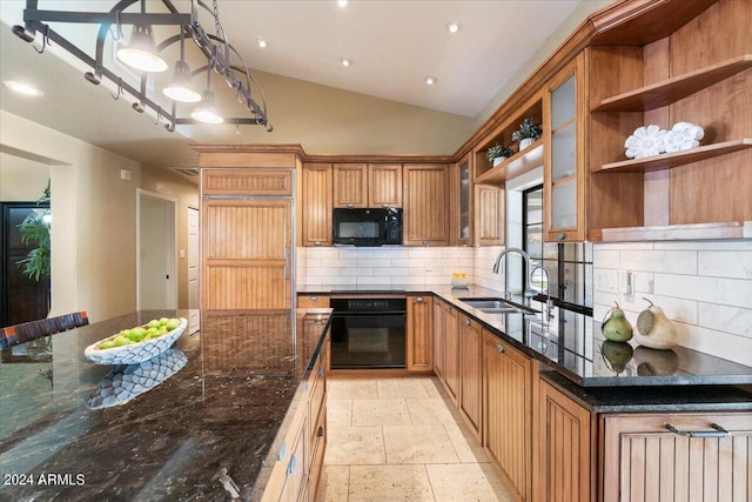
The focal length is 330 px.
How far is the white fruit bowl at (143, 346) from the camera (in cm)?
111.2
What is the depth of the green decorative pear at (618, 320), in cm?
143.8
